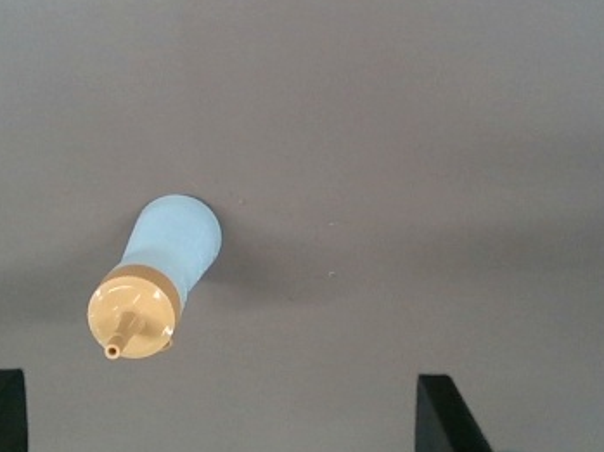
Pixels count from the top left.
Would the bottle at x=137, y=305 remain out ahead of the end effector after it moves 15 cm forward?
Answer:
Yes
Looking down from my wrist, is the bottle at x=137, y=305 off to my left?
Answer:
Yes
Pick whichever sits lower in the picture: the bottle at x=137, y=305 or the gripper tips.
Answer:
The gripper tips
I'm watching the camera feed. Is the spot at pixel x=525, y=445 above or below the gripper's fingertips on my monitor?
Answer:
Below
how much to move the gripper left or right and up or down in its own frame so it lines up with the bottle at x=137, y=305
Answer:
Left 6.5 cm, down 6.1 cm
